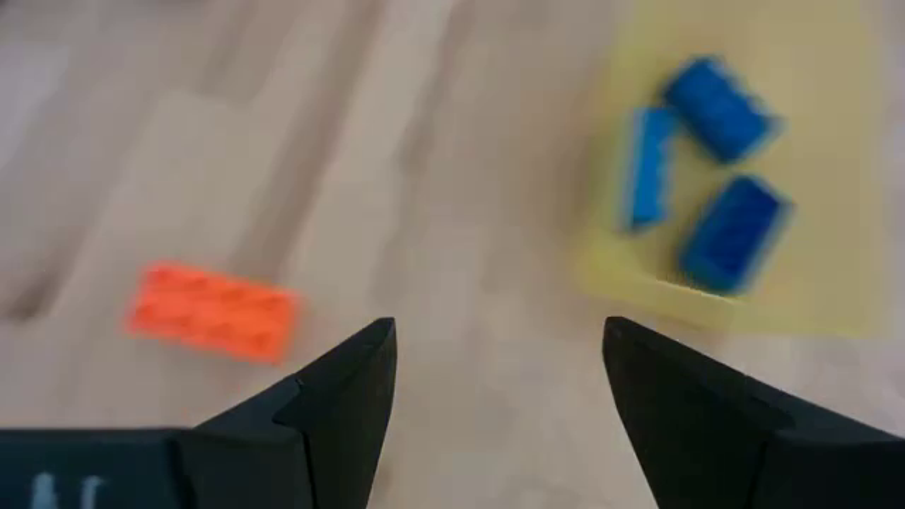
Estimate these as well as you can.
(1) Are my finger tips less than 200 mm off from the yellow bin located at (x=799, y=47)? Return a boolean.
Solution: false
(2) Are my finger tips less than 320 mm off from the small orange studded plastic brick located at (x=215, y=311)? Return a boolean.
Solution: true
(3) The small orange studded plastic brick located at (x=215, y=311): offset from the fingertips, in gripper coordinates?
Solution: left by 113 mm, down by 34 mm and forward by 78 mm
